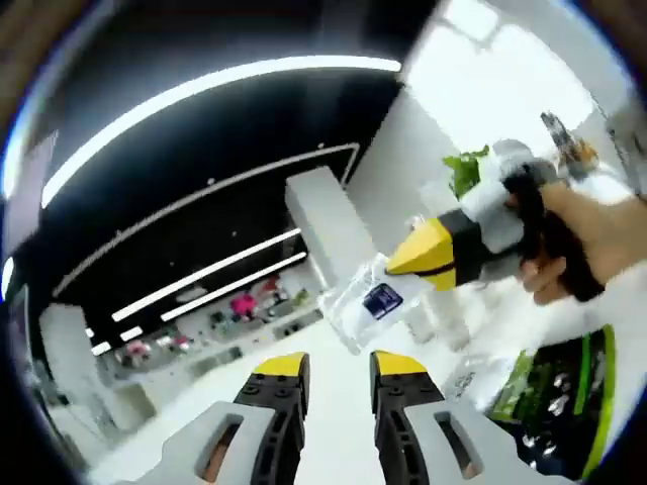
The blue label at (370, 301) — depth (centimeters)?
about 13.2 cm
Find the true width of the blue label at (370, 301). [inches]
about 0.8 in
